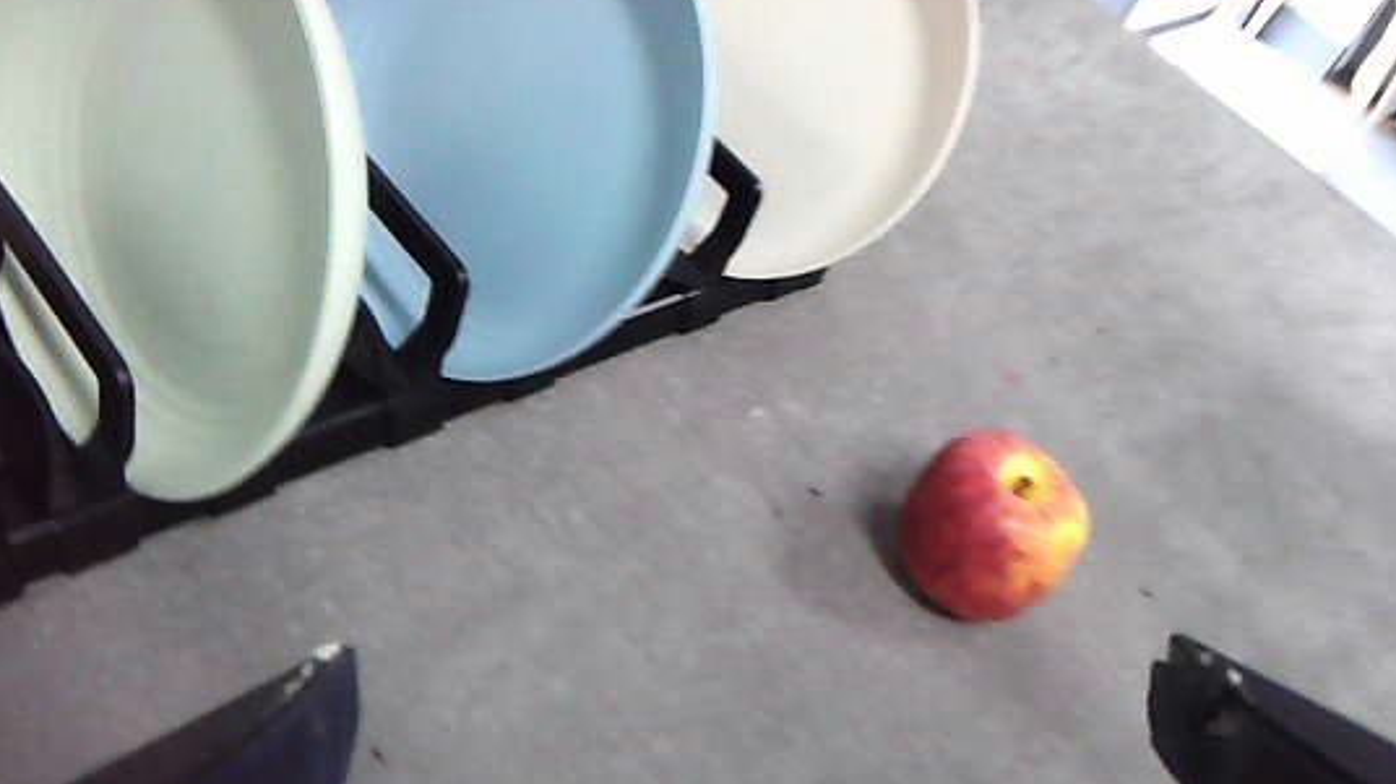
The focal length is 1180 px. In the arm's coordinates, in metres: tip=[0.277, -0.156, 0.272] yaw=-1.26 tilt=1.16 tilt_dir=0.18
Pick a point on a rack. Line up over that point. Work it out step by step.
Rack: at (14, 480)
Going straight down, the gripper lands: below the picture
Offset right in the picture: about -0.181 m
Offset up in the picture: about 0.186 m
Picture right, in the arm's axes = (cos(yaw), sin(yaw)) = (cos(-1.26), sin(-1.26)) = (0.306, -0.952)
Picture up, in the arm's axes = (-sin(yaw), cos(yaw)) = (0.952, 0.306)
Move = offset right * picture right + offset up * picture up = -0.181 * (0.306, -0.952) + 0.186 * (0.952, 0.306) = (0.122, 0.229) m
Target = tip + move = (0.277, -0.156) + (0.122, 0.229) = (0.399, 0.073) m
Distance to move = sqrt(0.122^2 + 0.229^2) = 0.259 m
Lined up before the move (within 0.02 m)? 0.259 >= 0.02, so no
